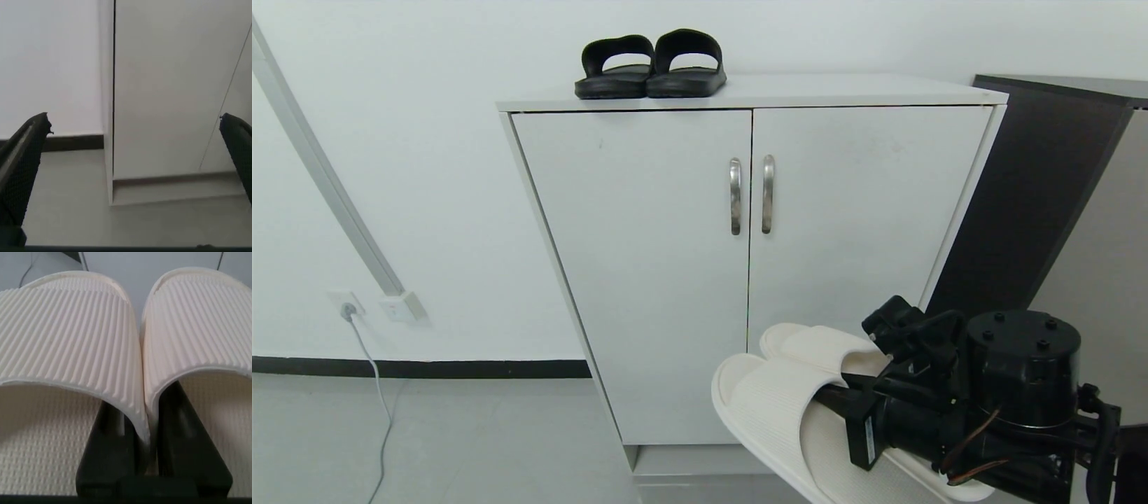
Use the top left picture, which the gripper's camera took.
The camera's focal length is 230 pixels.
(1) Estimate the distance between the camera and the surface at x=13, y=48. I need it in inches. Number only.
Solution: 21.2
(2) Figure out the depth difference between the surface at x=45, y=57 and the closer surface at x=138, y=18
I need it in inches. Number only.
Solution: 9.4
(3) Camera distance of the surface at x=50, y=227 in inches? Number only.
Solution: 21.8
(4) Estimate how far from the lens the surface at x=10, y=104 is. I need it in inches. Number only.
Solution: 24.3
